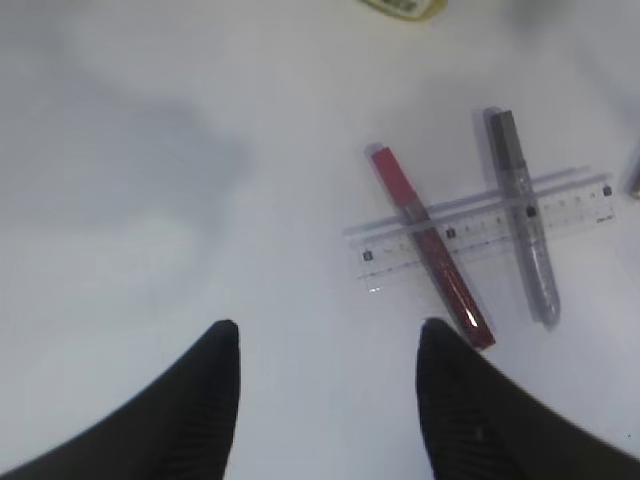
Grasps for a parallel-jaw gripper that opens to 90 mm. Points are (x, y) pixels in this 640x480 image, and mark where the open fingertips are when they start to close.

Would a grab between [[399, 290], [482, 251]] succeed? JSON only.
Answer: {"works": true}

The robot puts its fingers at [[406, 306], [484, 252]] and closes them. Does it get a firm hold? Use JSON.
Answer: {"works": true}

